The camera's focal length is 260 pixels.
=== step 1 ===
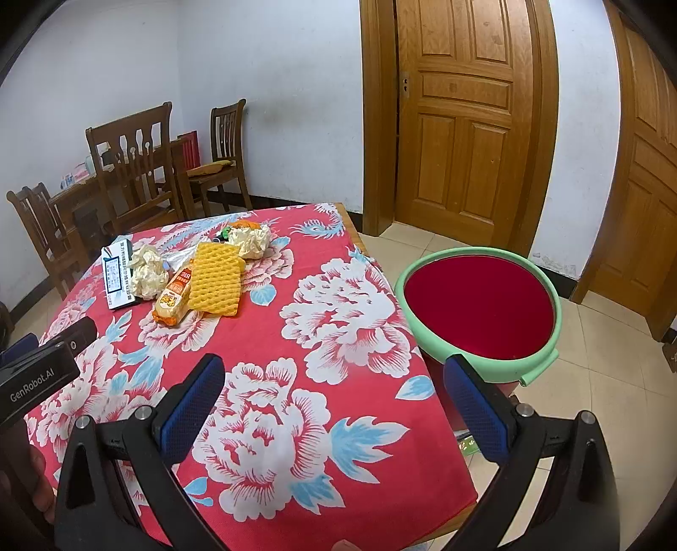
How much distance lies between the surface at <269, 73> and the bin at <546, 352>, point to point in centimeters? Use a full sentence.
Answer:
Between the surface at <269, 73> and the bin at <546, 352>, the distance is 195.5 centimeters.
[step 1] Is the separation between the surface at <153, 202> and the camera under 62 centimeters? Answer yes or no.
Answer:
no
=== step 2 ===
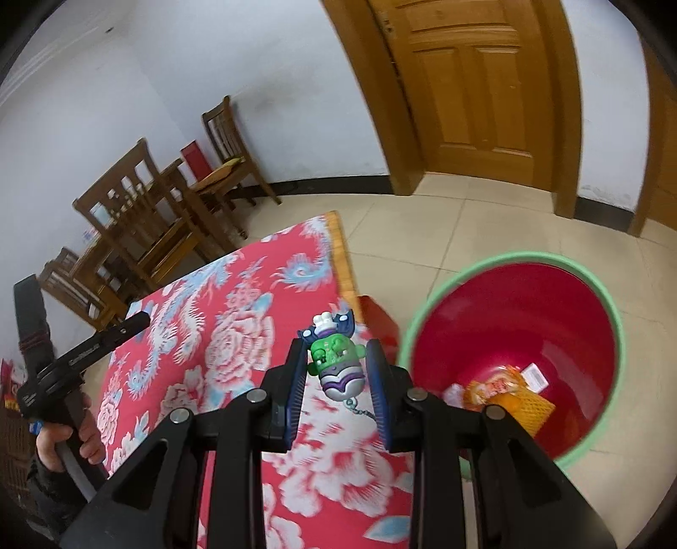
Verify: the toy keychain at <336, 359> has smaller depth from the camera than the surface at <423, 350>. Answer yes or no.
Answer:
yes
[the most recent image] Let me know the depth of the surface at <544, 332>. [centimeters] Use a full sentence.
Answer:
Measured from the camera, the surface at <544, 332> is 28.6 centimeters away.
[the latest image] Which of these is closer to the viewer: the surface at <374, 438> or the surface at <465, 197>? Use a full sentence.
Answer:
The surface at <374, 438> and the surface at <465, 197> differ in depth, and the closer of them is the surface at <374, 438>.
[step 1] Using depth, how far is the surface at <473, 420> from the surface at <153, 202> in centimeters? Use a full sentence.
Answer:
In the real scene, the surface at <473, 420> and the surface at <153, 202> are separated by 132.5 centimeters, point to point.
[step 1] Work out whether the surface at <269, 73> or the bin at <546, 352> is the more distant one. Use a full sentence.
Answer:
Comparing the surface at <269, 73> with the bin at <546, 352>, the object at greater depth is the surface at <269, 73>.
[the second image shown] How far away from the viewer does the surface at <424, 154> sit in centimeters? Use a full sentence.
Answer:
The camera sees the surface at <424, 154> at a depth of 134.7 centimeters.
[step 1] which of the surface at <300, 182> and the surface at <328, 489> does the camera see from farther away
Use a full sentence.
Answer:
Checking the surface at <300, 182> against the surface at <328, 489>, the farther from the camera turns out to be the surface at <300, 182>.
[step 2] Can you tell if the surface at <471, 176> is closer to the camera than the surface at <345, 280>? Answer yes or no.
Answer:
no
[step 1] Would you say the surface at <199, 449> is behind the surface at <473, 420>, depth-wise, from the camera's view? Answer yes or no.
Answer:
yes
